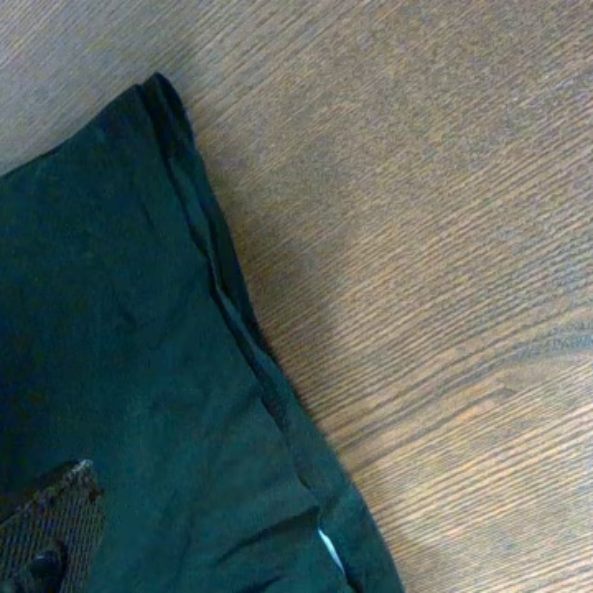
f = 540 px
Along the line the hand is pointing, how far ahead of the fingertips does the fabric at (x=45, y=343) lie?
~17.2 centimetres.
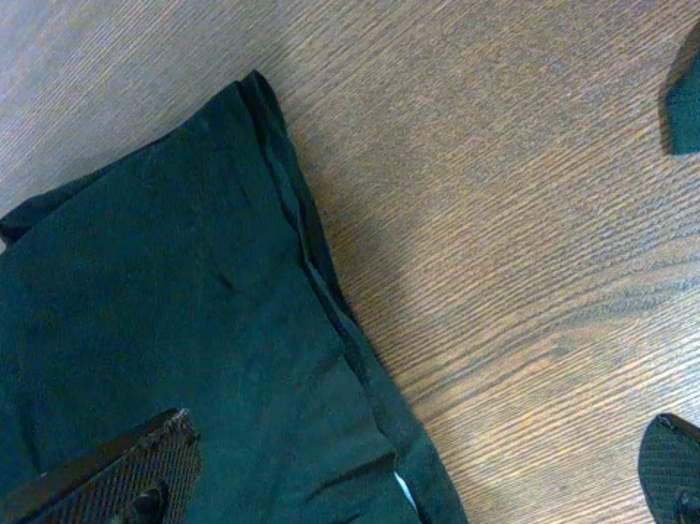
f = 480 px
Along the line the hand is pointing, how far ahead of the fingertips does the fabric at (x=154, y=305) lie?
~17.3 centimetres.
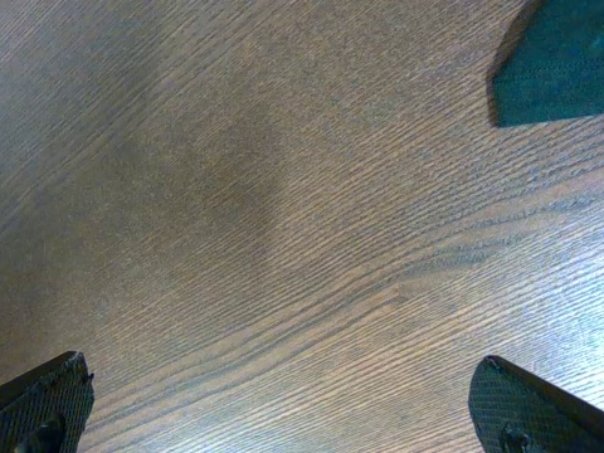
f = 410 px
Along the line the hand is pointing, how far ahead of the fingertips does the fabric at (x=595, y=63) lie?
~12.5 centimetres.
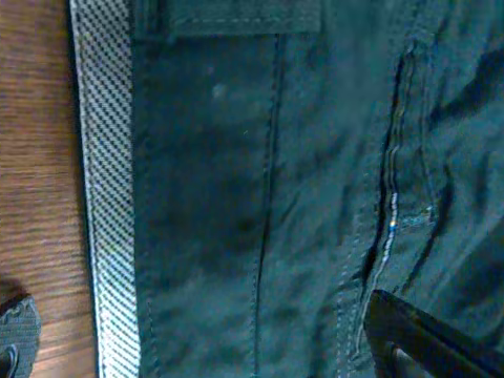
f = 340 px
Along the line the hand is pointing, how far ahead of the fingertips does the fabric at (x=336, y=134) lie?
~6.7 centimetres.
